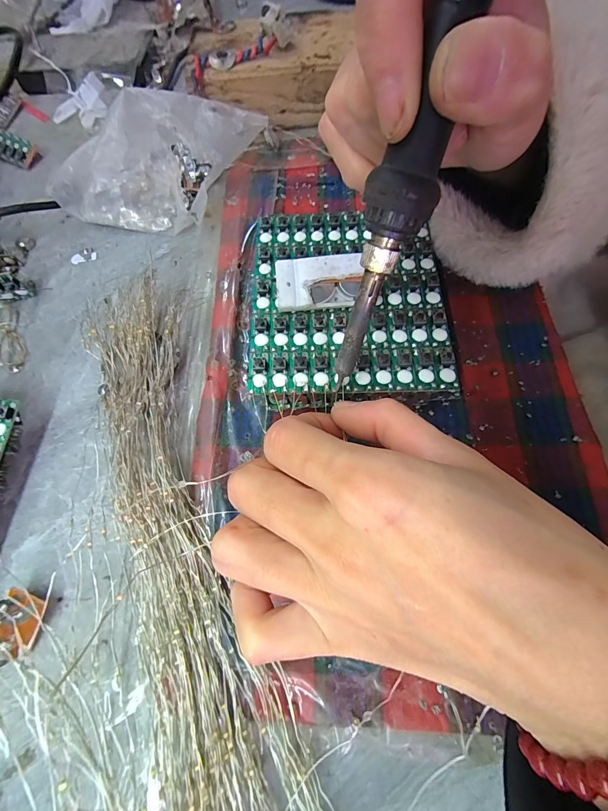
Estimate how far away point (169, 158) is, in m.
0.203
